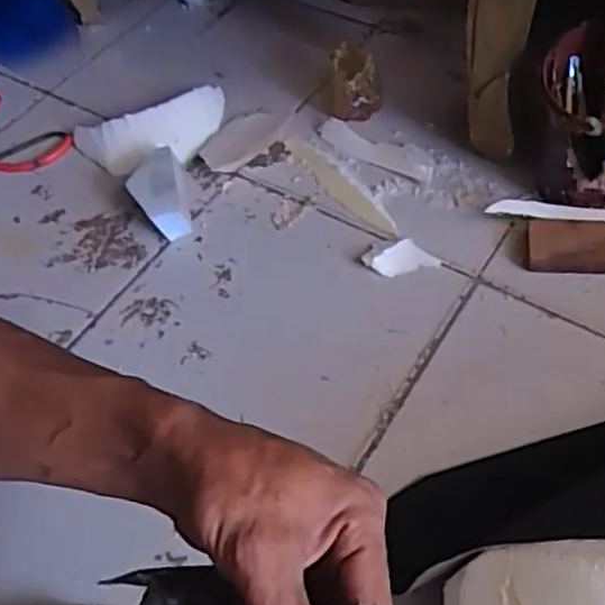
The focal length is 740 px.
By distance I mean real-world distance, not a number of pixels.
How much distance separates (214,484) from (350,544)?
0.204 ft

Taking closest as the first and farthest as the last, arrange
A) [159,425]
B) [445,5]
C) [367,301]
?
[159,425], [367,301], [445,5]

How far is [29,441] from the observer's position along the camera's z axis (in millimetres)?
380

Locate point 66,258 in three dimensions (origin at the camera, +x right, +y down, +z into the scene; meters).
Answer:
(-0.233, -0.045, 0.764)

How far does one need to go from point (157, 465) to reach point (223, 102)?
0.573 meters

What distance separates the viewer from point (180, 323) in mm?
704

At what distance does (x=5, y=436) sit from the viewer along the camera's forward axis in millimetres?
387

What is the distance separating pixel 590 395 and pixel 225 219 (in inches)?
15.54

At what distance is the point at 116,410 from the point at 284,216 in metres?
0.417

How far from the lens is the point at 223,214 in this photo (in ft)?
2.524

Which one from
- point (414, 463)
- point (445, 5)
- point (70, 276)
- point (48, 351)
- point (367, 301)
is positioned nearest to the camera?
point (48, 351)

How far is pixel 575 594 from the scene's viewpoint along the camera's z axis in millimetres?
405

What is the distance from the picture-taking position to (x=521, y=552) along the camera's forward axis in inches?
17.19

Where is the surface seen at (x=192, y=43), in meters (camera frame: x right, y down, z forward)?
(-0.136, -0.323, 0.917)

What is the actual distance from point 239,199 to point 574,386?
38.0 cm

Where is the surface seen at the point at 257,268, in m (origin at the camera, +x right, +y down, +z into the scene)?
(-0.043, -0.033, 0.725)

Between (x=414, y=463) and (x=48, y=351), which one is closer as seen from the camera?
(x=48, y=351)

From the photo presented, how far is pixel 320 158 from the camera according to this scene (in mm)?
784

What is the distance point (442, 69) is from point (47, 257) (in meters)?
0.469

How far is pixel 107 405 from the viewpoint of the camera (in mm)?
370

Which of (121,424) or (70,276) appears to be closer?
(121,424)

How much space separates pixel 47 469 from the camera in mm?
381

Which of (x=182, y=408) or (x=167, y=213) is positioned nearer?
(x=182, y=408)
